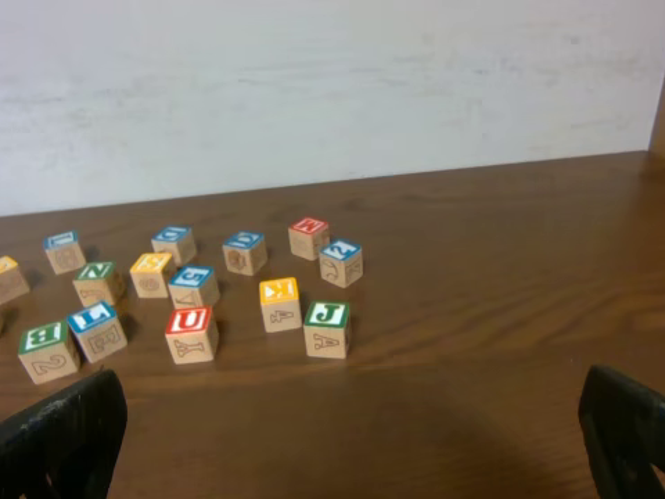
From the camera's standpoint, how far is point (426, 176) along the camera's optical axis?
0.613m

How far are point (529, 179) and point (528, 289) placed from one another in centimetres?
25.2

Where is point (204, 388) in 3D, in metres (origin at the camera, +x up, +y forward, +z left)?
(-0.098, 0.318, 0.090)

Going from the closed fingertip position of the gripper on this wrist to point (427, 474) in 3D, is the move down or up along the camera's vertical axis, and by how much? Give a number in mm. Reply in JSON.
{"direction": "down", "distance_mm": 91}

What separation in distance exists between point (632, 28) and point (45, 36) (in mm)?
713

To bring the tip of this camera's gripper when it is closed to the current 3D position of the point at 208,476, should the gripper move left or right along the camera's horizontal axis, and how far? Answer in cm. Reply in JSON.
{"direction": "left", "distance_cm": 7.4}

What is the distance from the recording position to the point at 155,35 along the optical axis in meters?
0.512

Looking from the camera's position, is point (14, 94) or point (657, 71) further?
point (657, 71)

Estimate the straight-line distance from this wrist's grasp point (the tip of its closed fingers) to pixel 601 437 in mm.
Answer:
51

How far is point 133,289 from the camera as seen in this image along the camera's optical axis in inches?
16.96

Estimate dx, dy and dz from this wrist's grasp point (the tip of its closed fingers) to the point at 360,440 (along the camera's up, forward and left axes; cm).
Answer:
(-8.1, 17.7, -1.5)

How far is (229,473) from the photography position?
262mm

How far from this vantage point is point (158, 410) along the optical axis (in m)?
0.305

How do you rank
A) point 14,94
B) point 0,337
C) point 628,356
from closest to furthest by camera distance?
point 628,356
point 0,337
point 14,94

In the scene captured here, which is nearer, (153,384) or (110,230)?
(153,384)

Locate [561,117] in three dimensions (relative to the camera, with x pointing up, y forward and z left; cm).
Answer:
(18.4, 61.3, -32.0)

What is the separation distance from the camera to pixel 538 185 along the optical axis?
22.22 inches

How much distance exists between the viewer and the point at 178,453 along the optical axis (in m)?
0.276

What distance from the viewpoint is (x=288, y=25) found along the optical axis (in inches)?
20.58

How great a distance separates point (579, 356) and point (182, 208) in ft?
1.553

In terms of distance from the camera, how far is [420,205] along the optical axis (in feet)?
1.767

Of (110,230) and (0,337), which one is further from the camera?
(110,230)

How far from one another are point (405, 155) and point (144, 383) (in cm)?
43.6

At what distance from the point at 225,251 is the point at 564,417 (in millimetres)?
311

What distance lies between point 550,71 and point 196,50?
45.1cm

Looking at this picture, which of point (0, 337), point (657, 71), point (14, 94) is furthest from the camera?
point (657, 71)

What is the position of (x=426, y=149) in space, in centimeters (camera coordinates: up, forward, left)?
(13.8, 61.6, -12.9)
